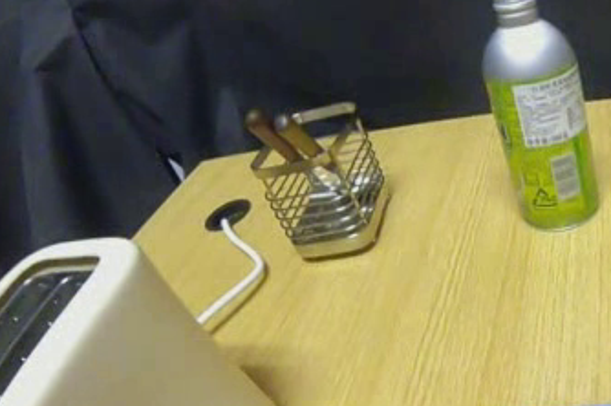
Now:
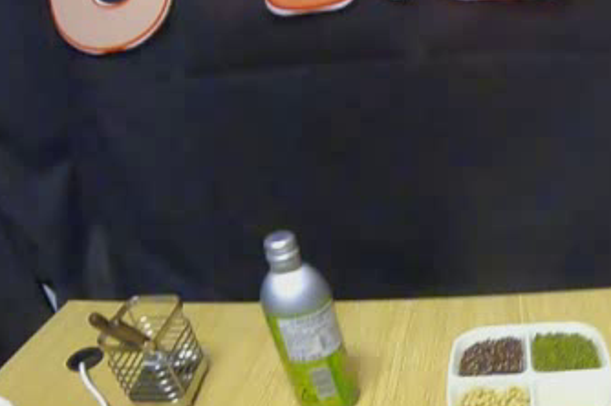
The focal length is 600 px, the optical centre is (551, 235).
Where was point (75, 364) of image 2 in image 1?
[217, 223]
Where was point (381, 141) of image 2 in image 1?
out of view
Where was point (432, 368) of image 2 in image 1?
out of view
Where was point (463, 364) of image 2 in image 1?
out of view
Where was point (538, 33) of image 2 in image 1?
out of view
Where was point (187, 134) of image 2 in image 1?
out of view
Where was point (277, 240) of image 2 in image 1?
out of view
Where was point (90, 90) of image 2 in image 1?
out of view
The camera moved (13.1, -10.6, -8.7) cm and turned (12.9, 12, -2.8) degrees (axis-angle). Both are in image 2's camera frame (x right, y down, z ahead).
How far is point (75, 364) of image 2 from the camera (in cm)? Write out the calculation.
Same point in image 1: (217, 223)
Lens distortion: too large to triangulate
Depth by eye ≈ 55.6 cm
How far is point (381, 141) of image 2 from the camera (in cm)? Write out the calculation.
Same point in image 1: out of view, so can't triangulate
Depth by eye ≈ 71.9 cm
